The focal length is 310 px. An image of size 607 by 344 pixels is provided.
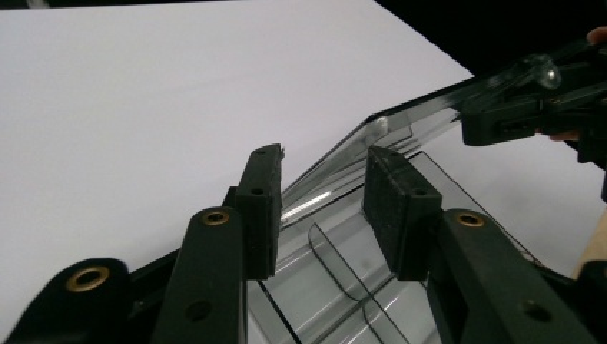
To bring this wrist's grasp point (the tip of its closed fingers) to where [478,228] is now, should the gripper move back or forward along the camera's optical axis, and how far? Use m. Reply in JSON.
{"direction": "back", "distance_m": 0.040}

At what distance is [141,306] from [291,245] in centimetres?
16.3

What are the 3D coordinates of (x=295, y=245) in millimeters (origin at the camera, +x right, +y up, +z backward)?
(-6, -53, -225)

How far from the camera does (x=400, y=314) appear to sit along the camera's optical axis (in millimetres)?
216

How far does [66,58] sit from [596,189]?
610 millimetres

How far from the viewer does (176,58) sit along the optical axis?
1.054ft

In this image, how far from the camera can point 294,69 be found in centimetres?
36.9

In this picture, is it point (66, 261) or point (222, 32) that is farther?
point (222, 32)

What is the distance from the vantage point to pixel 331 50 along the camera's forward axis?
1.387 ft

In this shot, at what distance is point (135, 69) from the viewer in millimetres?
293

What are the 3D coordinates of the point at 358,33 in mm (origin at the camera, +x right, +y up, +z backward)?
(85, 215, -481)

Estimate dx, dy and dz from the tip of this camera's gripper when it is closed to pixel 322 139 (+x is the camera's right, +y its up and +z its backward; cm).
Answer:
(0.9, 3.4, -19.6)

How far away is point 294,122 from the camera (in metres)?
0.311

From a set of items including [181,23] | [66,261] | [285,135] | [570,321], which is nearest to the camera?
[570,321]

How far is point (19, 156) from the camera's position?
0.210 meters

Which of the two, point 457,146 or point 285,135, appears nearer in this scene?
point 285,135

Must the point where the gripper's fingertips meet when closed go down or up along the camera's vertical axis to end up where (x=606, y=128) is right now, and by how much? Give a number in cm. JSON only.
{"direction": "up", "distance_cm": 2.6}

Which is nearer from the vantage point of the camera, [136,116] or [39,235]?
[39,235]

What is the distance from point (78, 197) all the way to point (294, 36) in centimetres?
32.2

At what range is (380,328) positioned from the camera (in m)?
0.206

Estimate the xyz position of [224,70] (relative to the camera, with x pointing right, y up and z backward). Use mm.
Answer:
(-85, 108, -330)

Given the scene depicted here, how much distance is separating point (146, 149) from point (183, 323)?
0.223m

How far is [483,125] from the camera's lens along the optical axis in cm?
19.0

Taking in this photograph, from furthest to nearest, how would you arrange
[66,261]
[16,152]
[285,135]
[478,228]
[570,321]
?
[285,135]
[16,152]
[66,261]
[478,228]
[570,321]

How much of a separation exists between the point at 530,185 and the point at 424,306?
0.237m

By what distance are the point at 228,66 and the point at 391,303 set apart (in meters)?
0.278

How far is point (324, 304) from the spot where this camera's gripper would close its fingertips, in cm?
12.7
